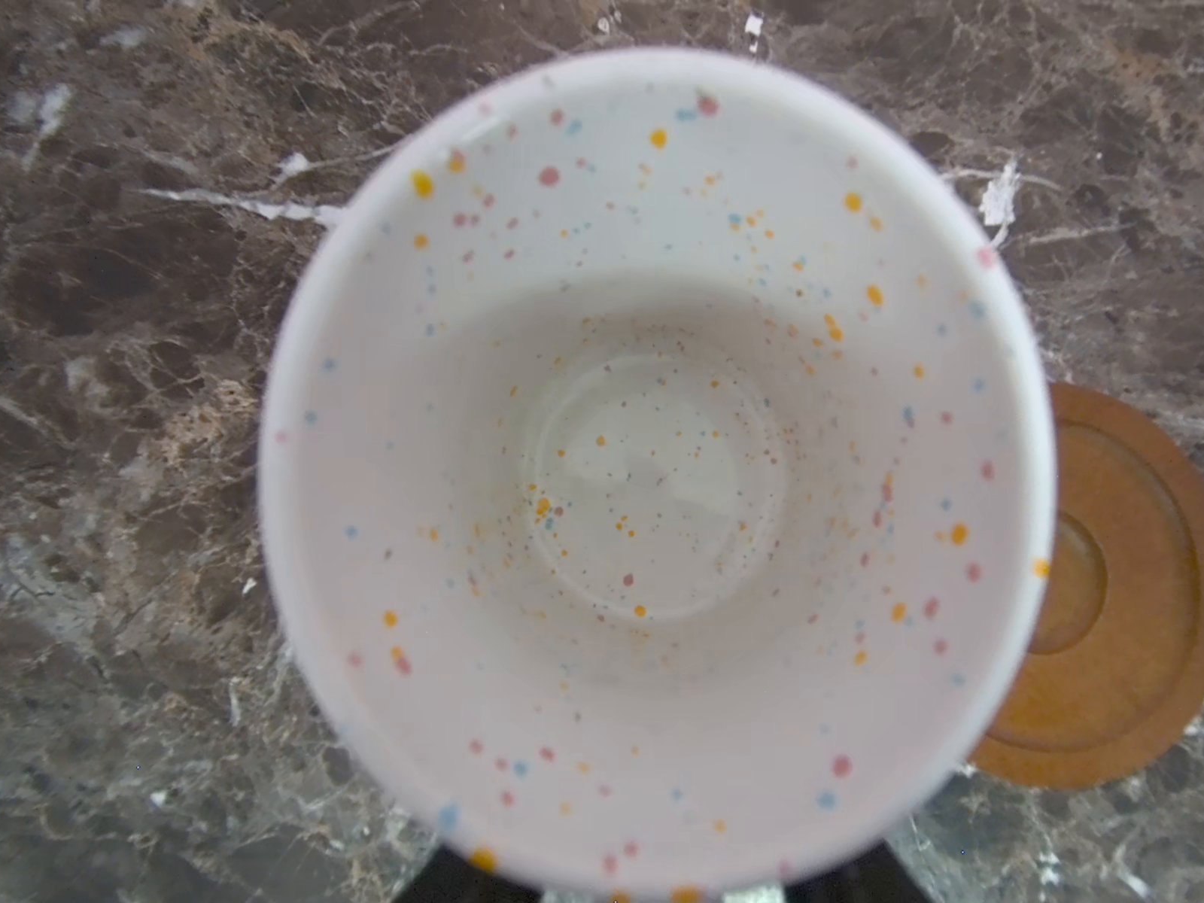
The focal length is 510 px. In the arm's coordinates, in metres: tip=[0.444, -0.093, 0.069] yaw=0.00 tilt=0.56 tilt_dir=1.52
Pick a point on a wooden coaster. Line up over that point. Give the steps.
Wooden coaster: at (1132, 628)
Going straight down, the gripper lands at: (648, 649)
Error right in the picture ~ 0.143 m
Error up in the picture ~ 0.007 m
Picture right, in the arm's axes = (cos(yaw), sin(yaw)) = (cos(0.00), sin(0.00)) = (1.000, 0.000)
Picture up, in the arm's axes = (-sin(yaw), cos(yaw)) = (0.000, 1.000)
Move = error right * picture right + error up * picture up = 0.143 * (1.000, 0.000) + 0.007 * (0.000, 1.000) = (0.143, 0.007) m
New position = tip + move = (0.444, -0.093) + (0.143, 0.007) = (0.587, -0.086) m
Length of the move = sqrt(0.143**2 + 0.007**2) = 0.143 m
Lined up before moving (within 0.02 m)? 0.143 >= 0.02, so no
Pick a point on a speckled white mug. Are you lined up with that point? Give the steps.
Speckled white mug: at (656, 465)
Going straight down, the gripper lands at: (648, 649)
Error right in the picture ~ 0.002 m
Error up in the picture ~ 0.052 m
Picture right, in the arm's axes = (cos(yaw), sin(yaw)) = (cos(0.00), sin(0.00)) = (1.000, 0.000)
Picture up, in the arm's axes = (-sin(yaw), cos(yaw)) = (0.000, 1.000)
Move = error right * picture right + error up * picture up = 0.002 * (1.000, 0.000) + 0.052 * (0.000, 1.000) = (0.002, 0.052) m
New position = tip + move = (0.444, -0.093) + (0.002, 0.052) = (0.446, -0.041) m
Length of the move = sqrt(0.002**2 + 0.052**2) = 0.052 m
Lined up (within 0.02 m)? 0.052 >= 0.02, so no
